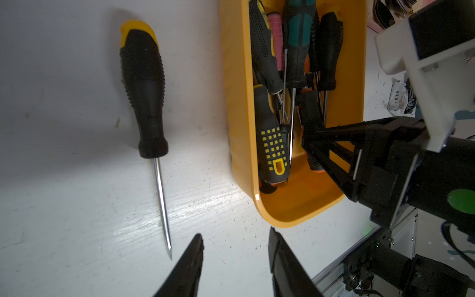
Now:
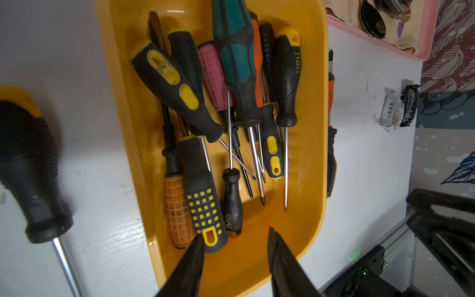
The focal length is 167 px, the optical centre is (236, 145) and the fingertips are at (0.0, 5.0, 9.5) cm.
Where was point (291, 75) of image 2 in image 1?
[334, 46]
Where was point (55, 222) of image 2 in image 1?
[162, 142]
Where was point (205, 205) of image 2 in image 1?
[275, 140]
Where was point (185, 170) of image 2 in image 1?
[259, 111]
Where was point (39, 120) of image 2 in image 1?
[159, 56]
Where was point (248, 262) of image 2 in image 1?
[303, 196]
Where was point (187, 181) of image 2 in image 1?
[261, 119]
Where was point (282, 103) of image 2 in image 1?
[325, 69]
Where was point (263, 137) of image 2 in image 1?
[304, 100]
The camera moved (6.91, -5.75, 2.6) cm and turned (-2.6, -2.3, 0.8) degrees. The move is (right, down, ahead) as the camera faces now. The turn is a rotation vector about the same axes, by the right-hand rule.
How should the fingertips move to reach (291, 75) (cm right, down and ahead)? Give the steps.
Same point in image 1: (334, 46)
Lens distortion: small
With the camera's turn undone = (334, 46) rotated by (2.6, 2.3, -0.8) degrees = (345, 31)
Disparity in x = 345 - 291 = 54 px
Pixels from centre = 345 - 236 = 109 px
Depth = (focal length * move right - pixels from centre * move ahead) / disparity = (167 * 6.91 - 109 * 2.6) / 54 = (1153.97 - 283.4) / 54 = 870.57 / 54 = 16.1 cm
Right of the camera: about 5.3 cm
Down from the camera: about -6.3 cm
Offset = (right, down, depth) - fingertips = (5.3, -6.3, 16.1) - (0.0, 5.0, 9.5) = (5.3, -11.3, 6.6) cm
If I closed now, would that point be between the fingertips? no
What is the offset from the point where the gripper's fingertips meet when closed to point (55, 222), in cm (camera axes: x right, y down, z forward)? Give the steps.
Same point in image 1: (162, 142)
Lens distortion: small
With the camera's turn undone = (162, 142) rotated by (2.6, 2.3, -0.8) degrees = (170, 135)
Disparity in x = 170 - 55 = 115 px
Pixels from centre = 170 - 236 = -66 px
Depth = (focal length * move right - pixels from centre * move ahead) / disparity = (167 * 6.91 - (-66) * 2.6) / 115 = (1153.97 - (-171.6)) / 115 = 1325.57 / 115 = 11.5 cm
Right of the camera: about -12.6 cm
Down from the camera: about 5.0 cm
Offset = (right, down, depth) - fingertips = (-12.6, 5.0, 11.5) - (0.0, 5.0, 9.5) = (-12.6, 0.0, 2.0) cm
If I closed now, would that point be between the fingertips? no
